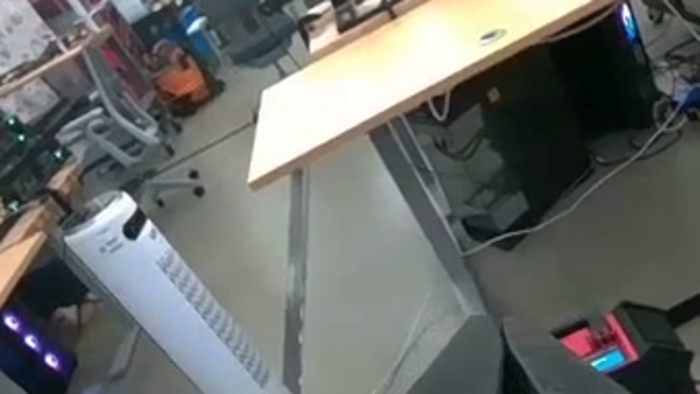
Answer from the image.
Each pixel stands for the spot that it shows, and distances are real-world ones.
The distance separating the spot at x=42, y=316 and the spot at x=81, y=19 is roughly 2.15 meters.
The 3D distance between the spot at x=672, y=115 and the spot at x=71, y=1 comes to 3.80 meters.
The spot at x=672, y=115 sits 2.26 meters from the camera.
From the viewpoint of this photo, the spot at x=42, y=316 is 3.25 meters away.
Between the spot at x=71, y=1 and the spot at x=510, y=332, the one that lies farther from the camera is the spot at x=71, y=1.
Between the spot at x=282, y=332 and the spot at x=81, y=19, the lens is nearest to the spot at x=282, y=332.
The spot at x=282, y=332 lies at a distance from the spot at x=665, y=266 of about 1.37 meters.
